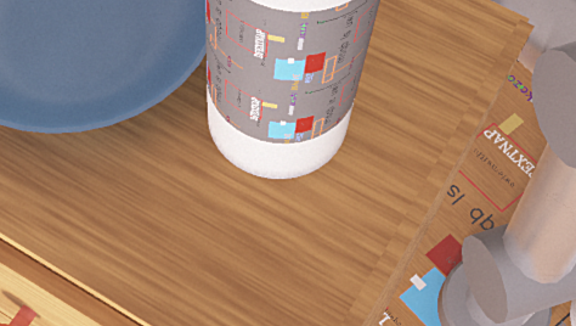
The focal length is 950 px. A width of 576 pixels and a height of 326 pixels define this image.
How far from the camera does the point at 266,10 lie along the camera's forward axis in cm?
37.3

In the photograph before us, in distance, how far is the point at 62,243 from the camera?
1.577 feet

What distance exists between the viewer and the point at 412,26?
0.553 metres

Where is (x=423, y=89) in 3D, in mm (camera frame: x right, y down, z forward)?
(74, -40, 535)

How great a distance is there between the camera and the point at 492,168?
1223 mm

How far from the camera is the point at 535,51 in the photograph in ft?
2.617

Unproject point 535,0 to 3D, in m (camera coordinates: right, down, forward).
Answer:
(0.204, -0.134, 0.818)

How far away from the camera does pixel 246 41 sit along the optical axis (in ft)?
1.309

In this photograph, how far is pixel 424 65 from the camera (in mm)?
542

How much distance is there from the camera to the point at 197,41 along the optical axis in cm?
51.2

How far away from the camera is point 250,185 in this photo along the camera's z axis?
50.2 centimetres
